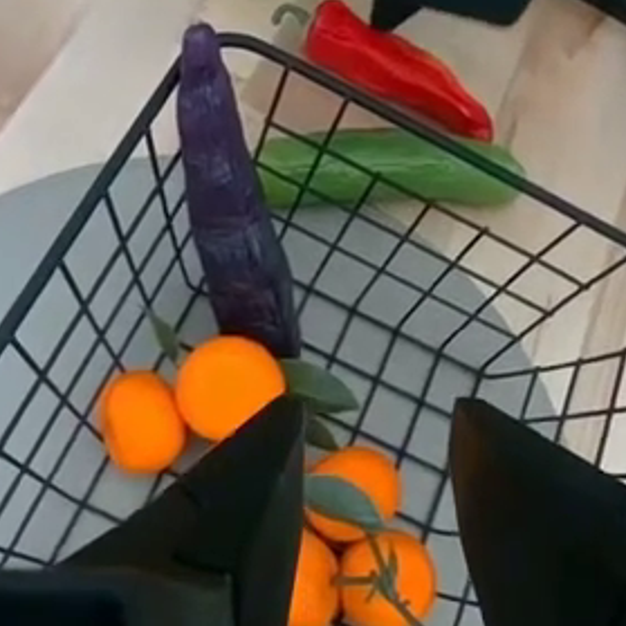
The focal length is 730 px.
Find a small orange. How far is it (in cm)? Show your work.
Position in the image: (229, 384)
Opposite edges: (179, 415), (266, 350)
Size in the image = √((266 − 179)² + (415 − 350)²) = 109 px
Physical size ≈ 4.5 cm
Distance = focal length × physical size / size in the image = 730 × 4.5 / 109 = 30.1 cm
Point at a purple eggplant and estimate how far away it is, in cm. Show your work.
Position in the image: (229, 203)
Opposite edges: (189, 208), (258, 188)
Size in the image = √((258 − 189)² + (208 − 188)²) = 72 px
Physical size ≈ 3.0 cm
Distance = focal length × physical size / size in the image = 730 × 3.0 / 72 = 30.4 cm
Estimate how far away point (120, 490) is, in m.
0.335
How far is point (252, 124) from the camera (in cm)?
42.0
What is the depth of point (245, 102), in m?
0.424
